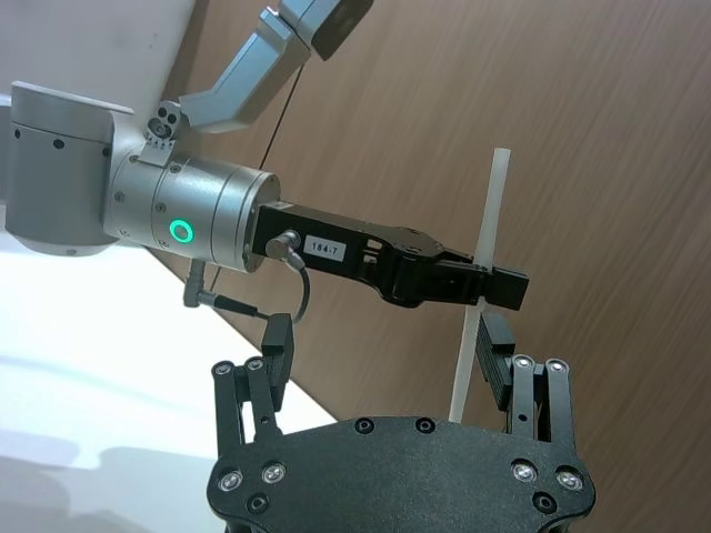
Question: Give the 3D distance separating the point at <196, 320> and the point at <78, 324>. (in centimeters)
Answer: about 18.0 centimeters

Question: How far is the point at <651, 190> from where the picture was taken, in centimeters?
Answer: about 40.9 centimeters

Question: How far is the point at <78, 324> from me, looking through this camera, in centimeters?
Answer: about 56.4 centimeters

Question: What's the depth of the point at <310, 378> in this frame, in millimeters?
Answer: about 617 millimeters

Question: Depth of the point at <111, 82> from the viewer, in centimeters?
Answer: about 100.5 centimeters

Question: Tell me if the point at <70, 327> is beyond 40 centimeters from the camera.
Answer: yes

